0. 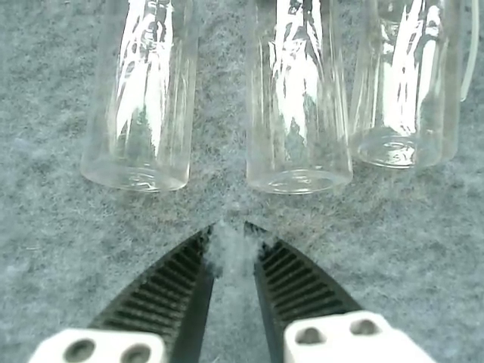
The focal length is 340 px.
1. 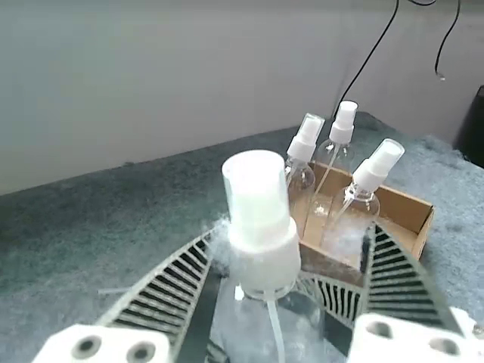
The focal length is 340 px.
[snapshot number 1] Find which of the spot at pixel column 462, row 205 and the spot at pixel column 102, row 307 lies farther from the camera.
the spot at pixel column 462, row 205
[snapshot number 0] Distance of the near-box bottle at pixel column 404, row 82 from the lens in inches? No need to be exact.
6 inches
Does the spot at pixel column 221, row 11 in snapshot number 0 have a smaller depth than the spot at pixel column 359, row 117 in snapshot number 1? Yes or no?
yes
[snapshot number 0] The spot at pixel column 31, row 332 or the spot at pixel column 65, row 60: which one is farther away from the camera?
the spot at pixel column 65, row 60
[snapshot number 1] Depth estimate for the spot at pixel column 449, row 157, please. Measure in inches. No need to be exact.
23 inches
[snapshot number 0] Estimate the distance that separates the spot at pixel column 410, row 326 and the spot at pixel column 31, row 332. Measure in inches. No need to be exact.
6 inches
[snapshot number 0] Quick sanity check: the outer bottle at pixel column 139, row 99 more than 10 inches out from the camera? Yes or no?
no
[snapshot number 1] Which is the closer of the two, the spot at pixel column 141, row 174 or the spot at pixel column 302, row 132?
the spot at pixel column 302, row 132
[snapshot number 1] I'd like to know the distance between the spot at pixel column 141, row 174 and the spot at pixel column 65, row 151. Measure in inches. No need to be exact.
4 inches
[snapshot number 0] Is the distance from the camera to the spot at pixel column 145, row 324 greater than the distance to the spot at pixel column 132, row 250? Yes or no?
no
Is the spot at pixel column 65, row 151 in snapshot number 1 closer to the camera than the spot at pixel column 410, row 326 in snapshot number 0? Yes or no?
no
